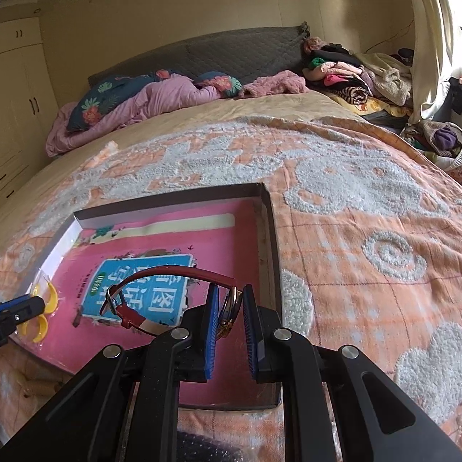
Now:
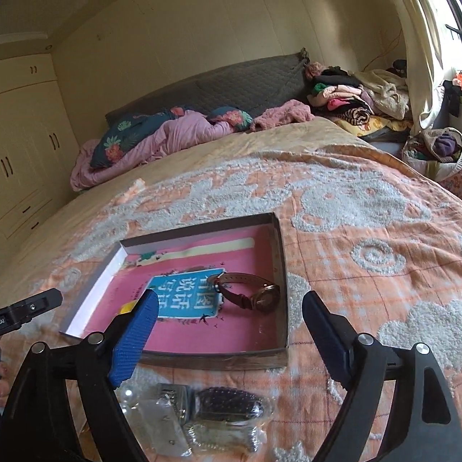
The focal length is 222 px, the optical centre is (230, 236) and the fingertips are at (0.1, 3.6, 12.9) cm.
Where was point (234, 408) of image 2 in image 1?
out of view
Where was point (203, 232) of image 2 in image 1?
[170, 204]
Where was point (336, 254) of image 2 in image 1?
[344, 248]
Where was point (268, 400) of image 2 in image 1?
[246, 452]
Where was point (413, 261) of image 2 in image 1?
[434, 267]
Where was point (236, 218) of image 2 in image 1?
[213, 188]
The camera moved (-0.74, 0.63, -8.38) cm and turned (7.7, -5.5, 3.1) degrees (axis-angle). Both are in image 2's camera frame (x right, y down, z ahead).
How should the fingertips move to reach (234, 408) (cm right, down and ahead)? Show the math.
Same point in image 1: out of view, so can't triangulate
Depth ≈ 13.9 cm
Right of the camera ≈ 0.3 cm
Down from the camera ≈ 13.8 cm
From the fingertips = (right, down, depth) − fingertips = (0.3, 13.8, 13.9) − (0.1, 3.6, 12.9) = (0.2, 10.2, 1.0) cm
Is that point where the fingertips would close? no
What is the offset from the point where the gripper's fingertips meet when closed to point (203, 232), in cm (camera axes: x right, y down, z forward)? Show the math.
Same point in image 1: (170, 204)
Lens distortion: too large to triangulate
Depth ≈ 37.3 cm
Right of the camera = (x − centre x) × depth / focal length = (203 − 230) × 37.3 / 222 = -4.5 cm
Down from the camera = (y − centre y) × depth / focal length = (232 − 236) × 37.3 / 222 = -0.7 cm
From the fingertips = (right, down, depth) − fingertips = (-4.5, -0.7, 37.3) − (0.1, 3.6, 12.9) = (-4.6, -4.3, 24.4) cm
Is that point where the fingertips would close? no
